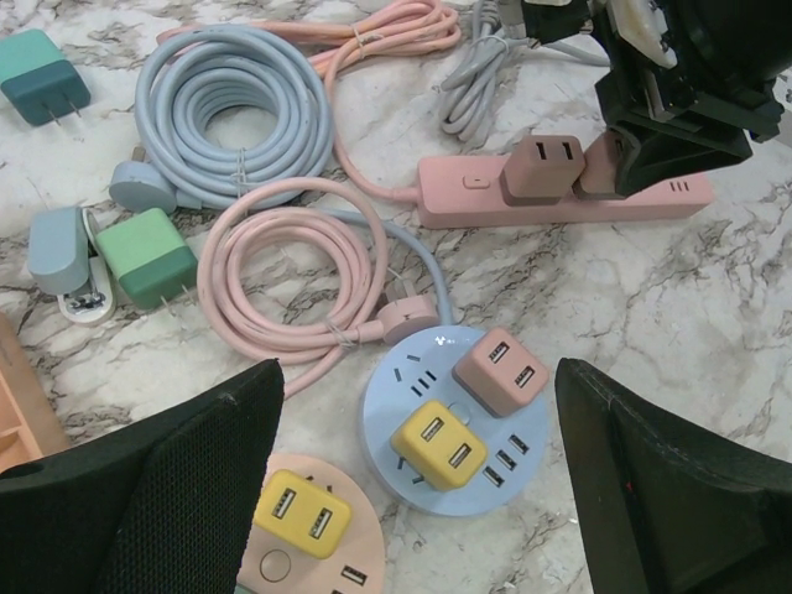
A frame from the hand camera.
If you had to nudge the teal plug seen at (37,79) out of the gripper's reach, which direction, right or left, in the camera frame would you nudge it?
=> left
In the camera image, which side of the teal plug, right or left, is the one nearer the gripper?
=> right
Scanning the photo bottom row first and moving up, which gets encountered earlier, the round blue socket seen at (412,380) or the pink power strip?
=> the round blue socket
